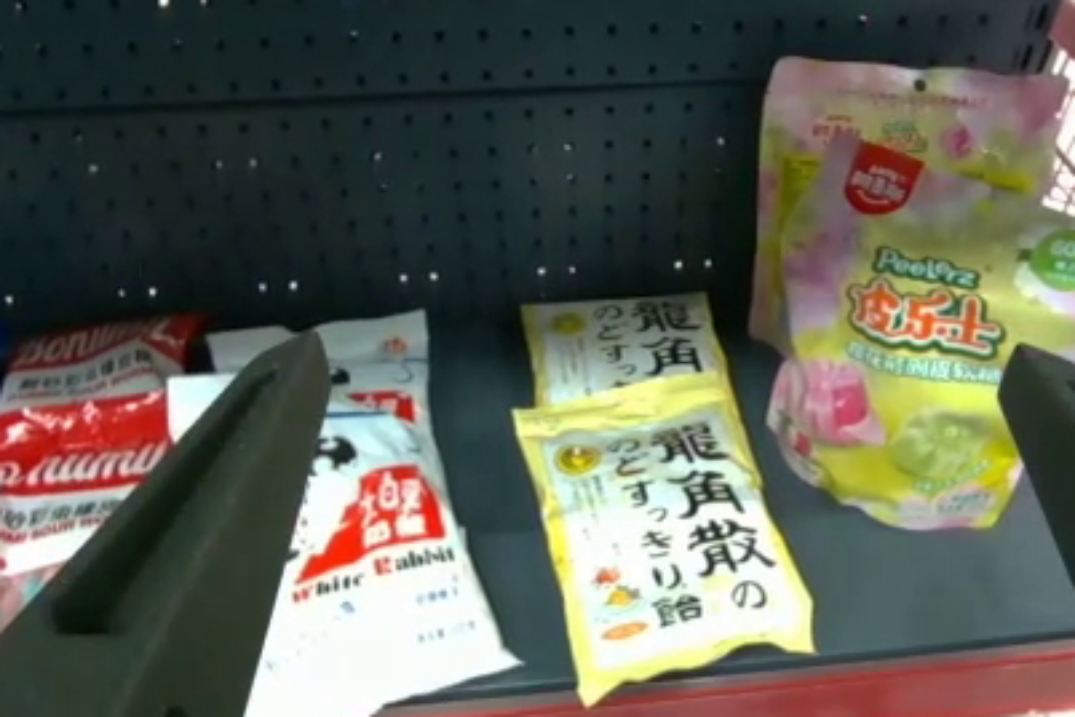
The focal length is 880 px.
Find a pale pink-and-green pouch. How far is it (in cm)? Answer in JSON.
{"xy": [913, 287], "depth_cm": 43.0}
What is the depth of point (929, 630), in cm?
46.4
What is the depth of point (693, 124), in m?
0.54
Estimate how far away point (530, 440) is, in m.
0.52
